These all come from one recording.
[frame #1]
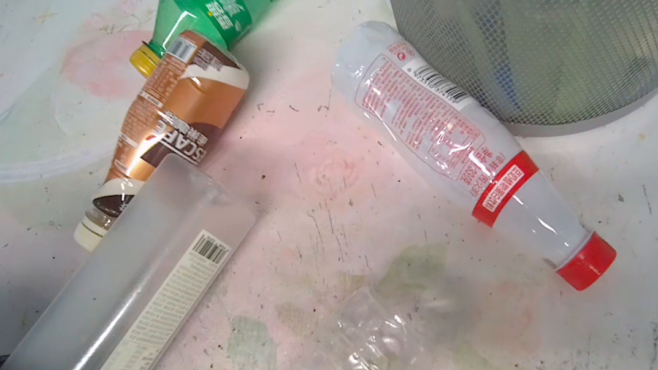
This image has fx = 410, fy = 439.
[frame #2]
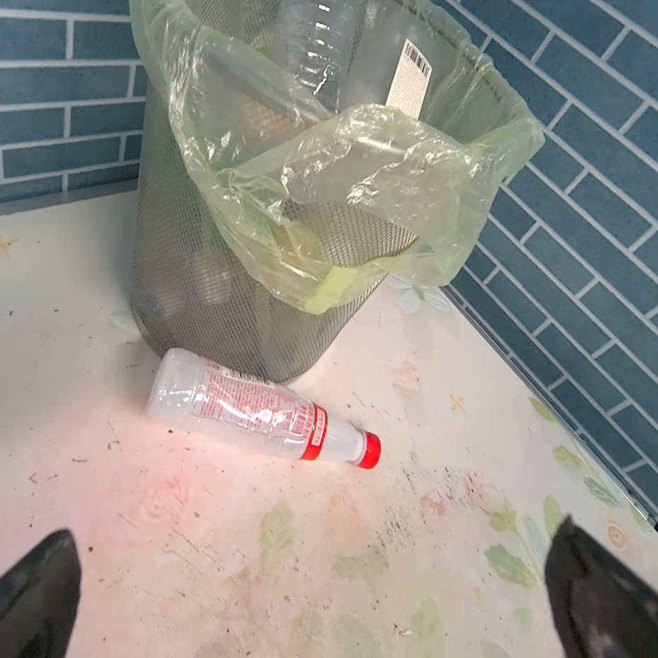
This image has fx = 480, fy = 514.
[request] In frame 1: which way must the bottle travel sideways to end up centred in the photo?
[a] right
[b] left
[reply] [b]
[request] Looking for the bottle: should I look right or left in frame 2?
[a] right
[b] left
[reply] [b]
